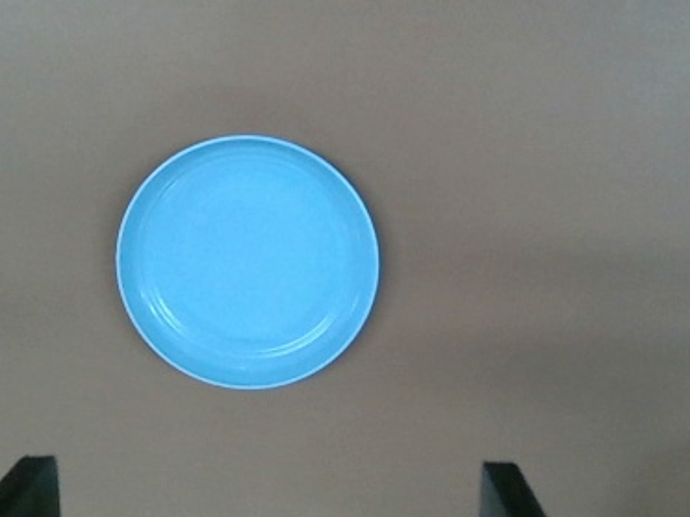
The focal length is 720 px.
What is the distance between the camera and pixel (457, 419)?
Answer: 605 mm
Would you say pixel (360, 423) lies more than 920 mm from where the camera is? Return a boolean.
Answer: false
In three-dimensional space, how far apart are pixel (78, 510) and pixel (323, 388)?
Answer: 237 mm
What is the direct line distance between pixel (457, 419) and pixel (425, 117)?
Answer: 250 mm
